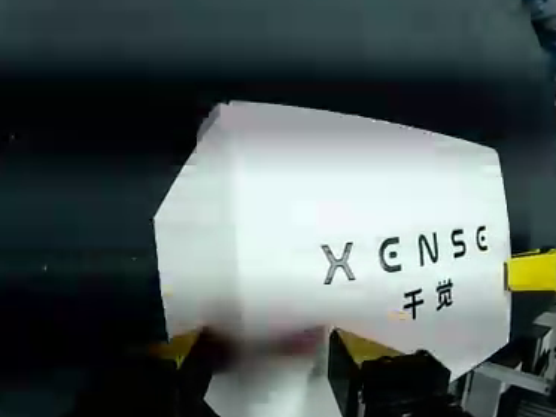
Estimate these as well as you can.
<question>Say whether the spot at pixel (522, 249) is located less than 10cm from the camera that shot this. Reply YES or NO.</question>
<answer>NO.</answer>
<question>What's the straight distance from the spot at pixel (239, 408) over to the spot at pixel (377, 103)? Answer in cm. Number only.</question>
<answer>18.8</answer>
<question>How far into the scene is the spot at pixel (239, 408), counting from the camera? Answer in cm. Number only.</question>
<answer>10.4</answer>
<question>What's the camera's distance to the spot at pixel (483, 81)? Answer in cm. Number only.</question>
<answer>25.7</answer>
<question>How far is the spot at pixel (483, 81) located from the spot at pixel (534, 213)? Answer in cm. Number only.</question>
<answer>17.2</answer>
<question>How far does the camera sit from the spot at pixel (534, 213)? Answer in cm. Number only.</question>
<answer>28.9</answer>
